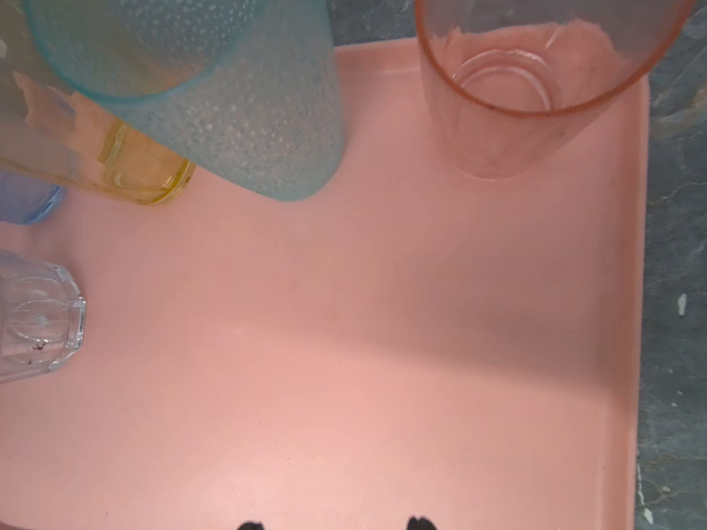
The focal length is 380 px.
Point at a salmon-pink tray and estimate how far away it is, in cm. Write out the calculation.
Pixel: (348, 361)
Edge pixels: (84, 334), (638, 359)
Span in pixels = sqrt((638 - 84)^2 + (359 - 334)^2) = 555 px
Real span: about 29.2 cm
Distance from the camera = focal length * real span / span in pixels = 380 * 29.2 / 555 = 20.0 cm
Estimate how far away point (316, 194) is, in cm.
20.3
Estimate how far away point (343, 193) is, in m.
0.200
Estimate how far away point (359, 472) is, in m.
0.198
